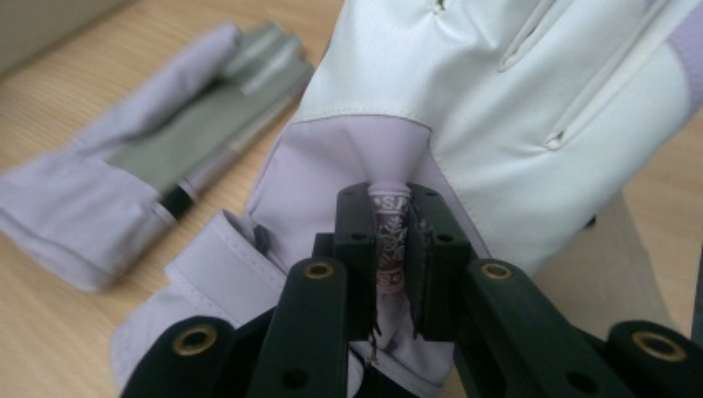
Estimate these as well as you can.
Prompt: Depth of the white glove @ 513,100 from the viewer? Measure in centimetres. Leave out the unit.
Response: 11.7

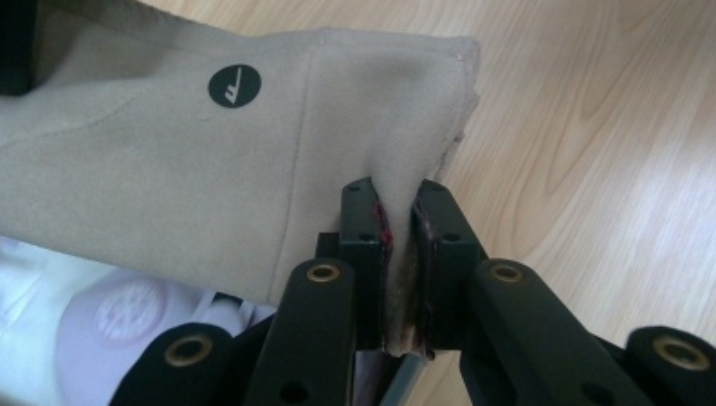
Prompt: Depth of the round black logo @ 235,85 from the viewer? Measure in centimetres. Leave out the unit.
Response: 14.5

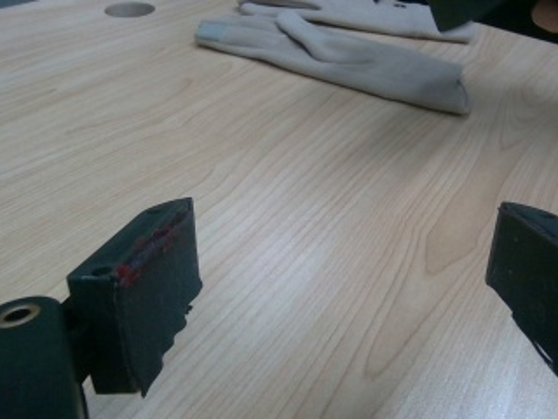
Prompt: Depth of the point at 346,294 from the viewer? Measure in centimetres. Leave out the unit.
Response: 16.3

